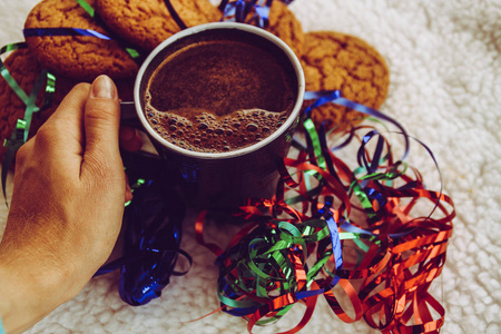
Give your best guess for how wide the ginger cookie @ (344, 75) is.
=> Approx. 0.058 m
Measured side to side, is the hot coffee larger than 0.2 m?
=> No
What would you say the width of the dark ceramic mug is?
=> Approx. 0.088 m
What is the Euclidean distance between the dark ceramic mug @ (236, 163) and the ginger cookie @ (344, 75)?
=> Approx. 0.124 m
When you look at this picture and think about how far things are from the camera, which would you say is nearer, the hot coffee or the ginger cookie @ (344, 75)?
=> The hot coffee
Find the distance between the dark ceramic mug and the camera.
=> Approx. 0.314 m
